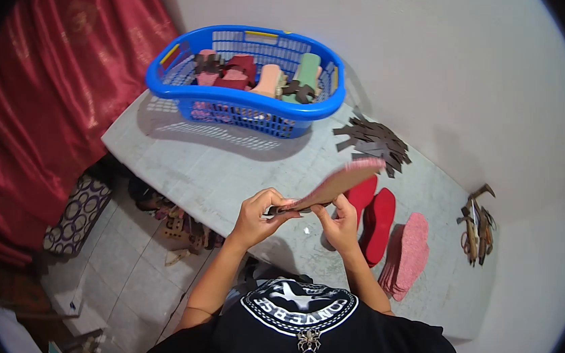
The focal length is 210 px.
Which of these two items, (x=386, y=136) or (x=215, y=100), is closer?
(x=215, y=100)

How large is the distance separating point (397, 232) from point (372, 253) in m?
0.18

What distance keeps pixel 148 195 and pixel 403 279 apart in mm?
1271

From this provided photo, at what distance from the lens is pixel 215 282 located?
312mm

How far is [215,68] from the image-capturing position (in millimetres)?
599

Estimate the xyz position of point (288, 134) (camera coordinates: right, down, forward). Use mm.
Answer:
(18, -130, 634)

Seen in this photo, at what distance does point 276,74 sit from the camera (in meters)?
0.65

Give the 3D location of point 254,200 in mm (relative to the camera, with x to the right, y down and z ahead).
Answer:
(-39, 33, 282)

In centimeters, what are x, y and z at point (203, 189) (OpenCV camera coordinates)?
(-22.8, 3.5, 56.8)

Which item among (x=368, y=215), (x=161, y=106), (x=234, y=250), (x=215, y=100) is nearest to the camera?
(x=234, y=250)

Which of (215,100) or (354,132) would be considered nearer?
(215,100)

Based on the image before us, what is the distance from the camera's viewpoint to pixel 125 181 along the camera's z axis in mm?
1124

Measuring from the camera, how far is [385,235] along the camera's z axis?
0.52m

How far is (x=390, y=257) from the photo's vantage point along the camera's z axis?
54.6 centimetres

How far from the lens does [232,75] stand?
0.63m

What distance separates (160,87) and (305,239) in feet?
1.97

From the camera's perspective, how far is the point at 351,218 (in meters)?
0.30

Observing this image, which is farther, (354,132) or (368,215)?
(354,132)

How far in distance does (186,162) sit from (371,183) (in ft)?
1.89

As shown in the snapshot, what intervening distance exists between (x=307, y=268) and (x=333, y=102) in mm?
447

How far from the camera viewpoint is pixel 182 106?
673mm

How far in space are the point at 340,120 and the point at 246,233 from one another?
0.62m

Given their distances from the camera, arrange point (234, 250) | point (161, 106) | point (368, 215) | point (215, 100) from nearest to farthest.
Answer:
point (234, 250) < point (215, 100) < point (368, 215) < point (161, 106)
